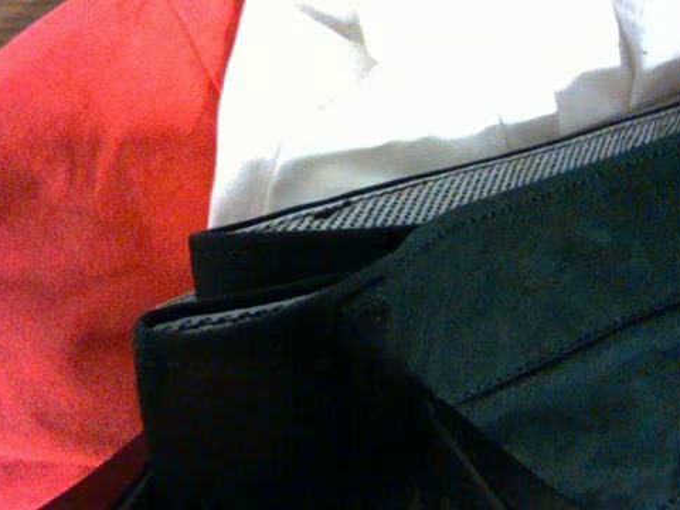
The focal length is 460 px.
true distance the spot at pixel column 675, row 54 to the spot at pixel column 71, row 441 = 8.0 inches
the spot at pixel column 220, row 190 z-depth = 4.3 inches
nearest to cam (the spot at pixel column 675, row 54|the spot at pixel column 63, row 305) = The spot at pixel column 63, row 305
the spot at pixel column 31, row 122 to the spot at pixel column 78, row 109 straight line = 0.4 inches
